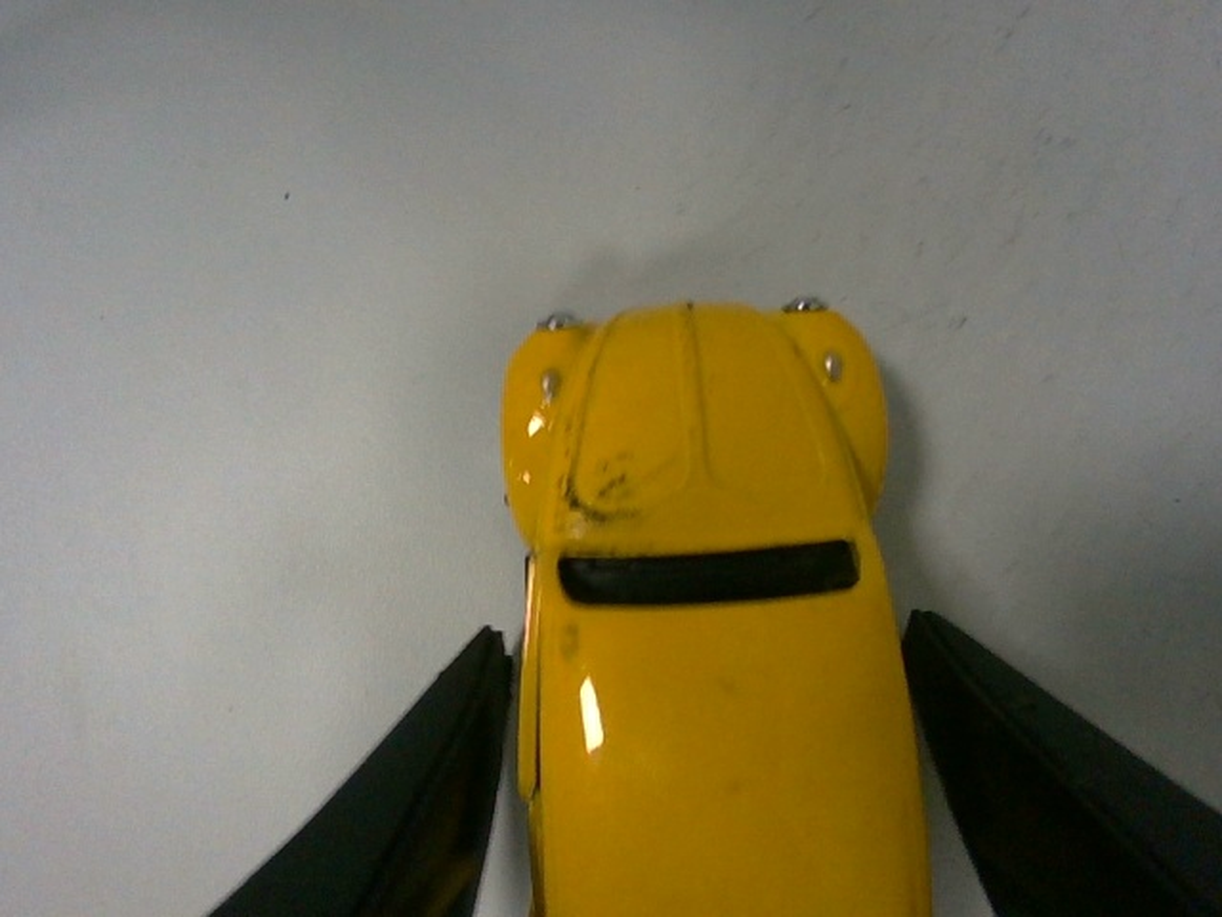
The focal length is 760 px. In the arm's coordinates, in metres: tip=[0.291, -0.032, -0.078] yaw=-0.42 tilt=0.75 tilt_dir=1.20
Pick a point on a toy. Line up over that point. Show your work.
Toy: pixel (707, 633)
Where the gripper would land: (671, 638)
Gap right in the image ≈ 0.002 m
Gap up in the image ≈ 0.001 m
Image right, in the arm's axes = (cos(yaw), sin(yaw)) = (cos(-0.42), sin(-0.42)) = (0.913, -0.408)
Image up, in the arm's axes = (-sin(yaw), cos(yaw)) = (0.408, 0.913)
Move = gap right * image right + gap up * image up = 0.002 * (0.913, -0.408) + 0.001 * (0.408, 0.913) = (0.002, 0.000) m
New position = tip + move = (0.291, -0.032) + (0.002, 0.000) = (0.293, -0.032) m
Length of the move = sqrt(0.002^2 + 0.000^2) = 0.002 m
Lined up already (within 0.02 m)? 0.002 < 0.02, so yes
